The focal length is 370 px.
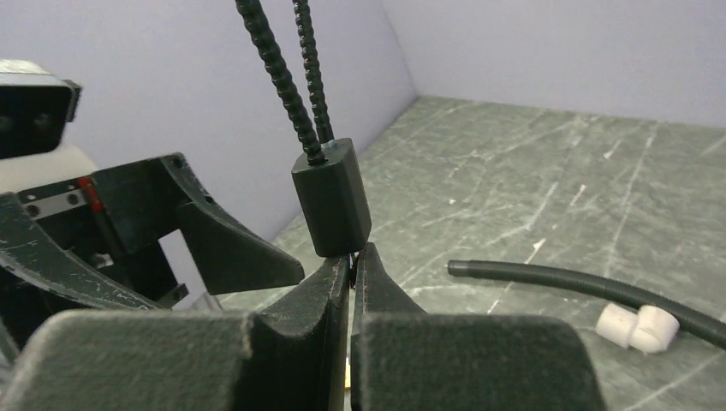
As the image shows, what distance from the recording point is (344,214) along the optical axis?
0.12 m

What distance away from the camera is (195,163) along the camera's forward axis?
71.8 cm

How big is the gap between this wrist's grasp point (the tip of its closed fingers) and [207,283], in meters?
0.15

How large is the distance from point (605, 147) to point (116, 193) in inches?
25.54

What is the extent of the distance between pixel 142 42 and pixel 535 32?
66.1cm

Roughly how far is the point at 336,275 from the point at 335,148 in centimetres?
4.2

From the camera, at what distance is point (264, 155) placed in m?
0.80

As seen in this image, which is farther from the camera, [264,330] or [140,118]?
[140,118]

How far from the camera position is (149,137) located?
0.66m

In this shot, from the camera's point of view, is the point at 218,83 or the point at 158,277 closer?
the point at 158,277

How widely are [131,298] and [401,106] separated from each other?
89.8cm

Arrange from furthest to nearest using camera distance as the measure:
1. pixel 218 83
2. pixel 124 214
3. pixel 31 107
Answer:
pixel 218 83 > pixel 124 214 > pixel 31 107

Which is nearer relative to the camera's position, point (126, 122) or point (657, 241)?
point (657, 241)

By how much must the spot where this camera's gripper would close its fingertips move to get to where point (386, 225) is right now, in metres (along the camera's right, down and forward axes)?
(0.037, 0.022, 0.552)

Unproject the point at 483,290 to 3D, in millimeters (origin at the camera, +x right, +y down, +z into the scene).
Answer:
(159, 121, 518)

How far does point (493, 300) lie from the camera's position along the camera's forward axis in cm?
50.1

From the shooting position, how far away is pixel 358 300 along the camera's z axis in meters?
0.09

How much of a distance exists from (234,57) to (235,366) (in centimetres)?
77.5

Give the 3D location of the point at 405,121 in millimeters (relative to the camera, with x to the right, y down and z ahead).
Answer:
(89, -206, 927)

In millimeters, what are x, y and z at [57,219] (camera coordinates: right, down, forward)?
(-161, 8, 189)

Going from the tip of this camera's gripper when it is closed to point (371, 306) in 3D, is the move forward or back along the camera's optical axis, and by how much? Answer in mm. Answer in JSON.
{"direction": "back", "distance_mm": 67}

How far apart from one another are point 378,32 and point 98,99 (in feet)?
1.94

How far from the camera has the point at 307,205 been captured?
0.12 meters

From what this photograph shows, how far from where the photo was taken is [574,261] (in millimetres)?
486

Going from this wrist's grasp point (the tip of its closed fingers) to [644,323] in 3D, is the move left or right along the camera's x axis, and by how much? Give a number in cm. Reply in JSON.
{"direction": "right", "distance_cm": 28.6}

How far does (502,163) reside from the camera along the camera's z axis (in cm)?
66.9

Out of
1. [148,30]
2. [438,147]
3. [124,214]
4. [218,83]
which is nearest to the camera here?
[124,214]
